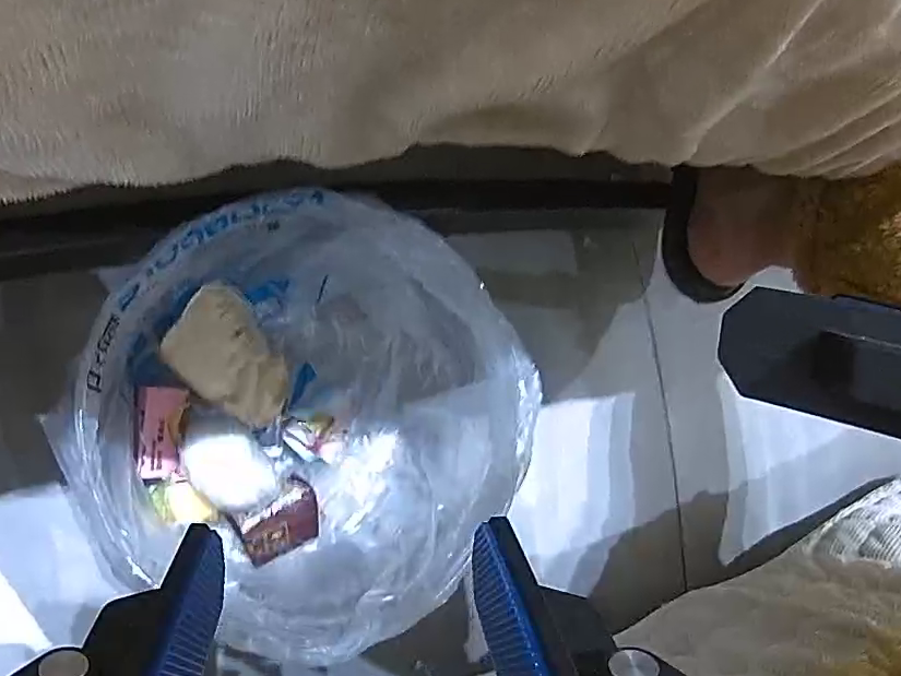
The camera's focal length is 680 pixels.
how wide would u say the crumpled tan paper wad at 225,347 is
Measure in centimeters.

roughly 6.1 centimeters

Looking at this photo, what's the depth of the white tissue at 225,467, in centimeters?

roughly 44.5 centimeters

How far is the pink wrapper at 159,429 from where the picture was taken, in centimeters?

roughly 43.5 centimeters

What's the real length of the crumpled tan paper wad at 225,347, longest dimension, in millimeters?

roughly 94 millimeters

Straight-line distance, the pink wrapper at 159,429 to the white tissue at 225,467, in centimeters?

roughly 5.1 centimeters

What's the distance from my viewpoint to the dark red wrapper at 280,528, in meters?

roughly 0.457 meters

